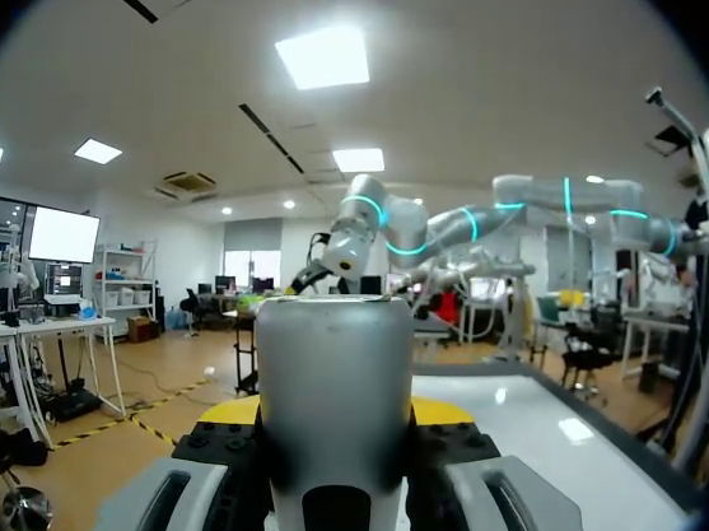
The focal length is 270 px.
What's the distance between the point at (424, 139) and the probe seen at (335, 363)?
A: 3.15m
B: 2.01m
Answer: A
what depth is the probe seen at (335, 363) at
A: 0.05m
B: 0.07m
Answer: B
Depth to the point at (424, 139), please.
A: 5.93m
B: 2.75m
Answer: B
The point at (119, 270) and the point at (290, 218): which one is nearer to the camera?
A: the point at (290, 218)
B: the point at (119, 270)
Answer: B
